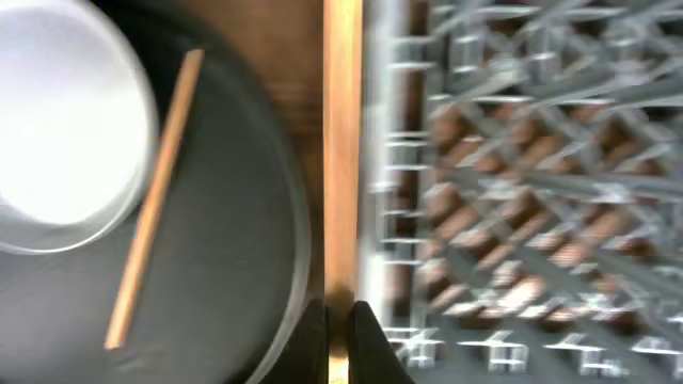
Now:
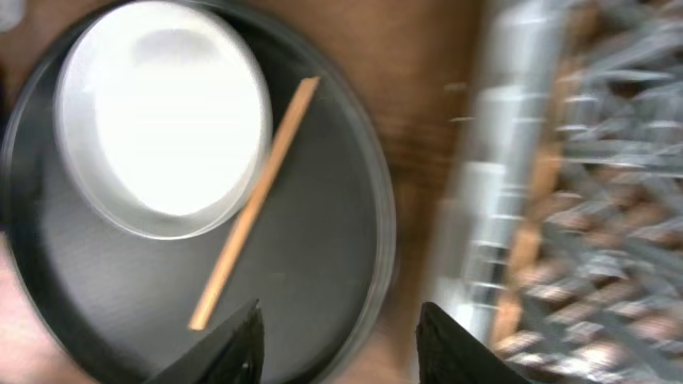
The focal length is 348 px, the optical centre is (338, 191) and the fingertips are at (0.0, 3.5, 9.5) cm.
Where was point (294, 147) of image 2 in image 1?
[190, 128]
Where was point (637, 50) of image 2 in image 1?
out of view
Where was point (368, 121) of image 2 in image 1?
[259, 88]
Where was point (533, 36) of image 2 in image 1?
out of view
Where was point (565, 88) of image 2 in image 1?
[447, 30]
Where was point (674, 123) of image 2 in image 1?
[551, 53]
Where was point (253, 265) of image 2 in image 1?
[167, 262]
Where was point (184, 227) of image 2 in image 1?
[79, 233]
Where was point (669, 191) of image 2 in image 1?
[558, 120]
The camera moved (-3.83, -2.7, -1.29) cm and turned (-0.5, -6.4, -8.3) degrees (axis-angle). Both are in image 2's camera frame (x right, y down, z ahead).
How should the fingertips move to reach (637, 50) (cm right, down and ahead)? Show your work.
In image 1: out of view, so can't triangulate
Depth: about 21.7 cm
Right of the camera: about 18.9 cm
Down from the camera: about -8.9 cm
Offset = (right, down, depth) - fingertips = (18.9, -8.9, 21.7) - (0.0, 3.5, 9.5) = (18.9, -12.4, 12.2) cm
Between the fingers? no
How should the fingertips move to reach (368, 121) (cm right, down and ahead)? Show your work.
In image 1: (259, 88)
Lens distortion: small
With the camera's turn undone = (259, 88) rotated by (0.5, 6.4, 8.3) degrees = (314, 79)
Disparity in x = 314 - 368 = -54 px
Pixels from centre = 314 - 338 = -24 px
Depth = (focal length * move right - pixels from centre * move ahead) / disparity = (348 * (-3.83) - (-24) * (-1.29)) / (-54) = (-1332.84 - 30.96) / (-54) = -1363.8 / (-54) = 25.3 cm
Right of the camera = (x - centre x) * depth / focal length = (368 - 338) * 25.3 / 348 = 2.2 cm
Down from the camera = (y - centre y) * depth / focal length = (121 - 191) * 25.3 / 348 = -5.1 cm
Offset = (right, down, depth) - fingertips = (2.2, -5.1, 25.3) - (0.0, 3.5, 9.5) = (2.2, -8.6, 15.8) cm
Between the fingers? no
